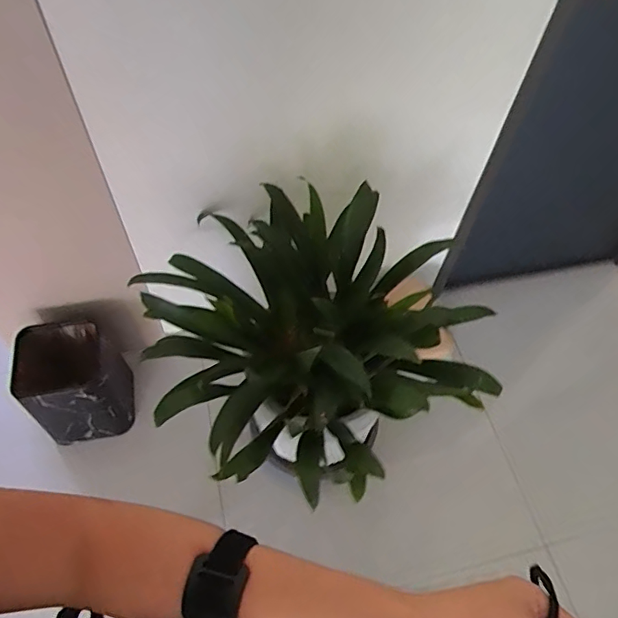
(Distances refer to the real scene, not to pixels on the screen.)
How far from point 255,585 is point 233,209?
934 millimetres

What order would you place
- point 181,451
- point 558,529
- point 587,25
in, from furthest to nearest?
point 558,529
point 181,451
point 587,25

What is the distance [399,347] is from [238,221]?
1.746ft

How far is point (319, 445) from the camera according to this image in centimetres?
79.1

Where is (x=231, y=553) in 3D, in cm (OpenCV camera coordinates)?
(-4.9, 15.5, 32.0)

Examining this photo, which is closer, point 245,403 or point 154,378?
point 245,403

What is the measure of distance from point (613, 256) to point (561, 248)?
0.225m

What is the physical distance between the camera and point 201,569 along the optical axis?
30.6 centimetres

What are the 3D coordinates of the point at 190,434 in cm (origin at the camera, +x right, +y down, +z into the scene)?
(-34.6, 36.6, 147.7)

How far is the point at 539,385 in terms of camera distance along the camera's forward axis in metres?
2.007

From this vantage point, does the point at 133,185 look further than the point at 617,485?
No

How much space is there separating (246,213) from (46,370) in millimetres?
597

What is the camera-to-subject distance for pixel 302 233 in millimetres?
1072

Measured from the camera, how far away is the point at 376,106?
0.982 meters

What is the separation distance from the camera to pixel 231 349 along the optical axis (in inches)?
38.35

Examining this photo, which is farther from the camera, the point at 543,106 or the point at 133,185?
the point at 543,106

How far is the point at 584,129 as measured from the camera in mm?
1405

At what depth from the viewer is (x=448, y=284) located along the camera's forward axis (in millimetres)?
1736

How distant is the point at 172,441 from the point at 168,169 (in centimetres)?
85.3

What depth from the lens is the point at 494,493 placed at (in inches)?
83.24

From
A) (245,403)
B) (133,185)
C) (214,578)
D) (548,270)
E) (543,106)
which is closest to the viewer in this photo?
(214,578)

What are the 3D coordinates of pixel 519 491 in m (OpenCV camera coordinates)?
(0.864, 0.747, 2.070)

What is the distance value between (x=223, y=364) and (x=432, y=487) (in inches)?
63.20
